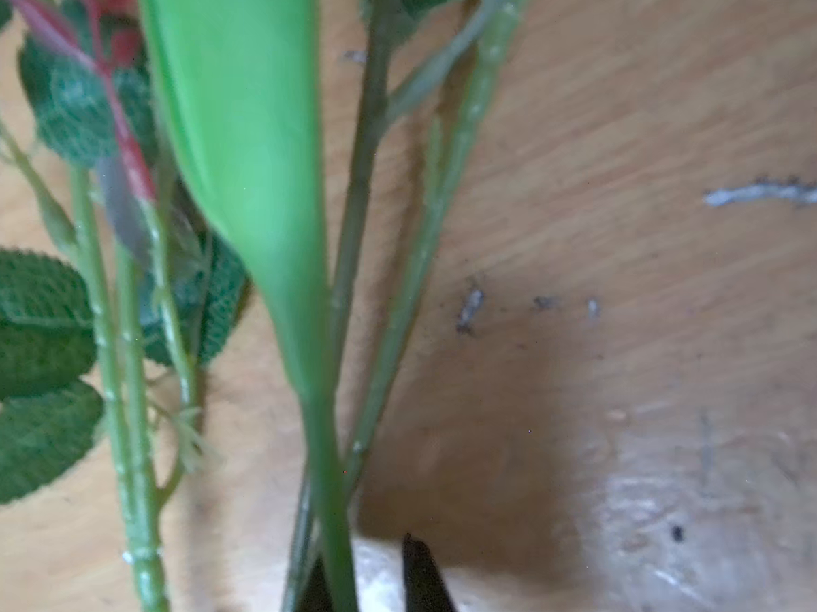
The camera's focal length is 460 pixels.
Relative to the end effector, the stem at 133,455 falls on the left.
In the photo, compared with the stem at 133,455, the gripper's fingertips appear lower.
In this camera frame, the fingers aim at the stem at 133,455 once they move up.
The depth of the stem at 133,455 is 9.8 centimeters.
